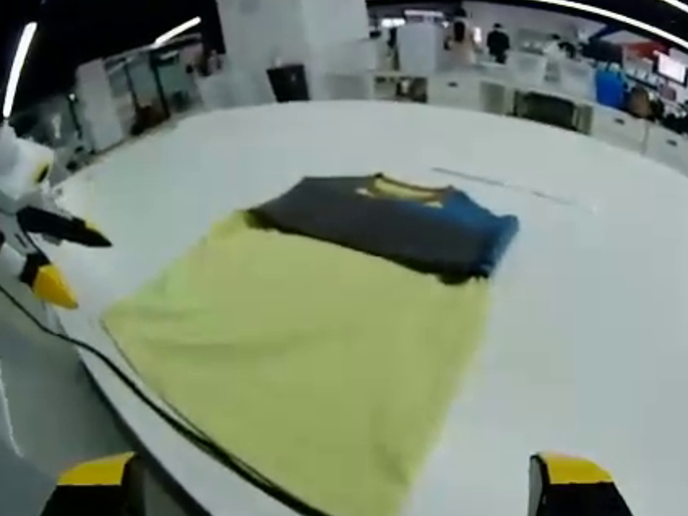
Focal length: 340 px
Give an estimate of the distance between the spot at pixel <469, 171> and the spot at pixel <197, 464>. Report lengths in m. Round it. Reply in plain English. Answer: ~0.58 m
For the spot at pixel <197, 464> and the spot at pixel <458, 289>, which is farther from the camera? Reply in plain English. Answer: The spot at pixel <458, 289> is further away.
Which of the two, the spot at pixel <563, 125> or the spot at pixel <88, 430>, is further from the camera? Reply in plain English. Answer: The spot at pixel <563, 125> is the farther one.
Am I right that the spot at pixel <469, 171> is closer to the camera than the spot at pixel <339, 372>, or not? Write 1 for yes and 0 for no. Answer: 0
How far is the spot at pixel <124, 119> from me, looking through this camera, in m? Round it. Reply in plain English. Answer: 4.84 m.
